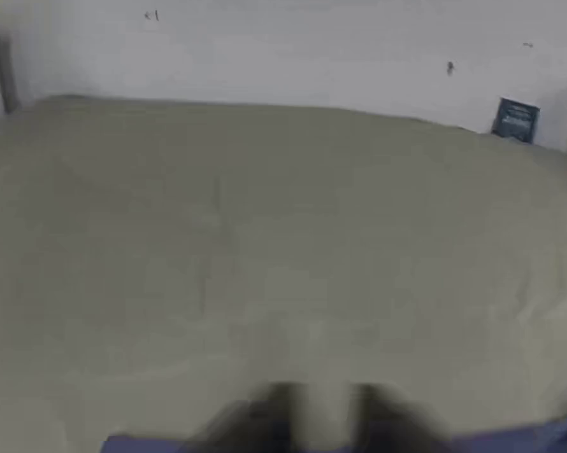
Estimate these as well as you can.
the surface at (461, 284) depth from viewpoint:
17.7 in
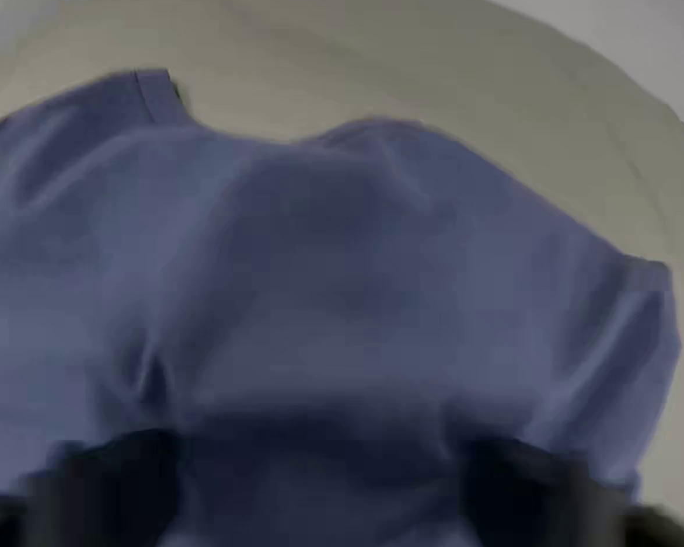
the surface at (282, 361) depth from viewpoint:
5.1 in
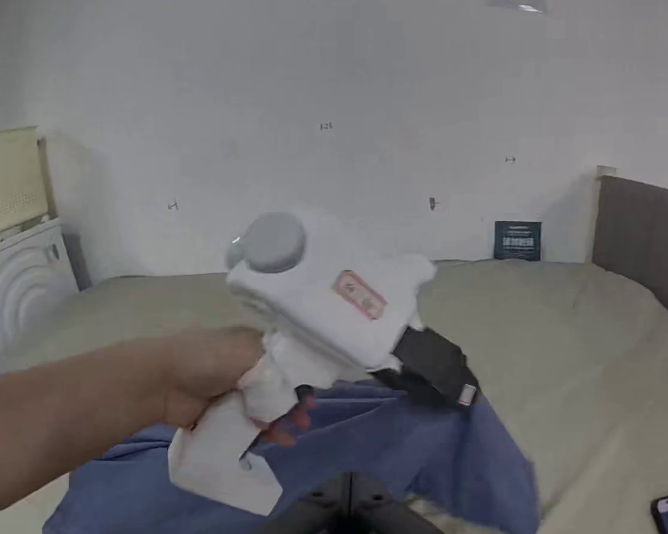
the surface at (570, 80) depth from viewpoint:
35.2 in
